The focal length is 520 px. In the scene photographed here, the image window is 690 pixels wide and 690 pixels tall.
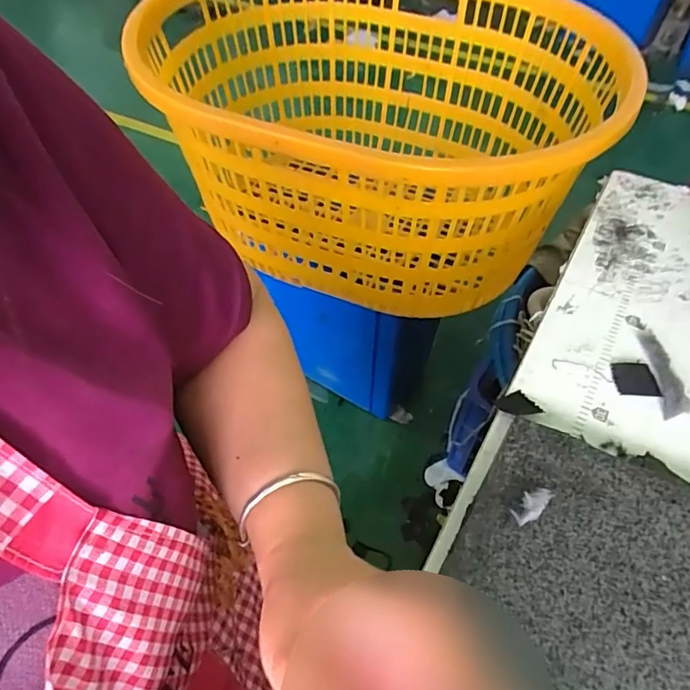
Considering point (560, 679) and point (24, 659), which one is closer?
point (24, 659)

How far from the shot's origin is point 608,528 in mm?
307

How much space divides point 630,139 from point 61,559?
2.430 m

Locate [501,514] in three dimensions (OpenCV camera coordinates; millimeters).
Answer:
(96, 104, 314)

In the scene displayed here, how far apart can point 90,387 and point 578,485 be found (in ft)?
0.927

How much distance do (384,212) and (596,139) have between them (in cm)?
22.3

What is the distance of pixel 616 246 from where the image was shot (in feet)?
1.581

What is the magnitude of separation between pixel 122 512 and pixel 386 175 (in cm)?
41.6

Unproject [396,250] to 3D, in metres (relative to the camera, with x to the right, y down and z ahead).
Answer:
(0.065, -0.116, 0.651)

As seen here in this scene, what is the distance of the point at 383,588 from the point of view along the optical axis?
207mm

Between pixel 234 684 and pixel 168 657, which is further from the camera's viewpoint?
pixel 234 684

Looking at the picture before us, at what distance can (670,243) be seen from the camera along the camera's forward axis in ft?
1.577

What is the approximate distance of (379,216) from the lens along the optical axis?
1.988 feet

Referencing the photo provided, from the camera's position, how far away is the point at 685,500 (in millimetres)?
316

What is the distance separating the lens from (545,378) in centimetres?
39.5

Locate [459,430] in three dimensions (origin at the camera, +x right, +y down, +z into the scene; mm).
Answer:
(227, 171, 1022)

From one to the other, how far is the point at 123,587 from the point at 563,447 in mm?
270

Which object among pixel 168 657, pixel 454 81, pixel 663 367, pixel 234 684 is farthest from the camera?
pixel 454 81

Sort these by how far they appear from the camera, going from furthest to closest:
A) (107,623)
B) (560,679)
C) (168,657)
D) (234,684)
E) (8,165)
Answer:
(234,684)
(560,679)
(168,657)
(107,623)
(8,165)

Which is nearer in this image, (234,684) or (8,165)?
(8,165)

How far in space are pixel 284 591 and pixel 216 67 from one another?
87.1 cm

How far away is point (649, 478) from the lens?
325 millimetres

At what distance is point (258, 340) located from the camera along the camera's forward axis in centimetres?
32.7
